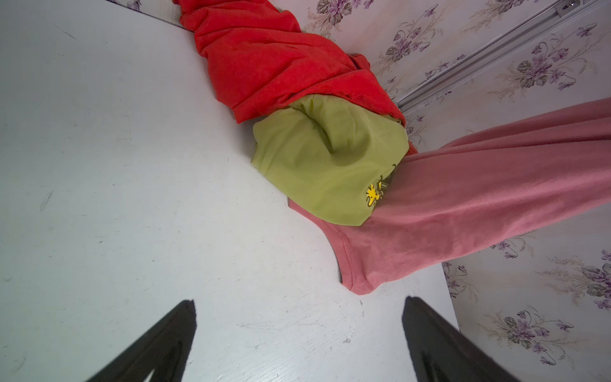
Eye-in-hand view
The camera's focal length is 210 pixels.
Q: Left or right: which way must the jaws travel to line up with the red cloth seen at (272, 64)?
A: The answer is left.
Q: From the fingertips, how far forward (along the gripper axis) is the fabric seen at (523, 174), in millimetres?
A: About 149 millimetres, forward only.
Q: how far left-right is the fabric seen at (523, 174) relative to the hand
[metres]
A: My estimate is 0.243 metres to the right.
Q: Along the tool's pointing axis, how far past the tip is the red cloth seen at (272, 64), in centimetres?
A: 25.6 centimetres in the pointing direction.
